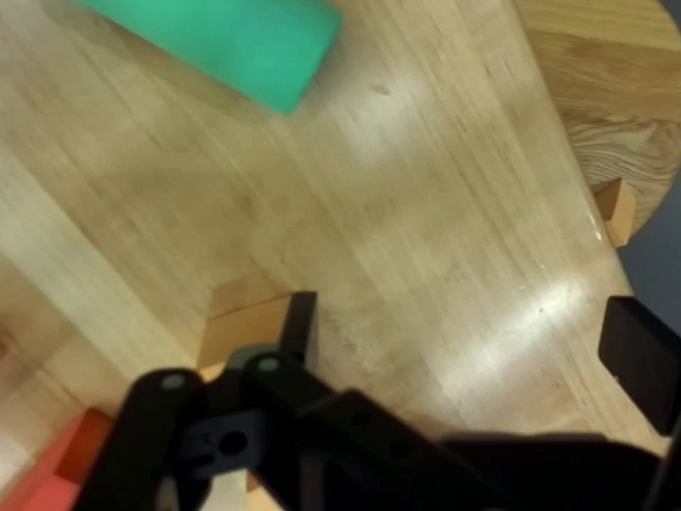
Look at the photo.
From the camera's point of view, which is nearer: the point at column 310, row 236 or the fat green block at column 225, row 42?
the fat green block at column 225, row 42
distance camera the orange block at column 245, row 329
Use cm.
around 19.9cm
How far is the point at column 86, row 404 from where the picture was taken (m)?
around 0.218m
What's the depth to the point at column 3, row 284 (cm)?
around 19.7cm
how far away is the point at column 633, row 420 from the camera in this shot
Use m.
around 0.263m
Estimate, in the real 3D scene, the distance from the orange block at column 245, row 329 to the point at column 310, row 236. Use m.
around 0.043m
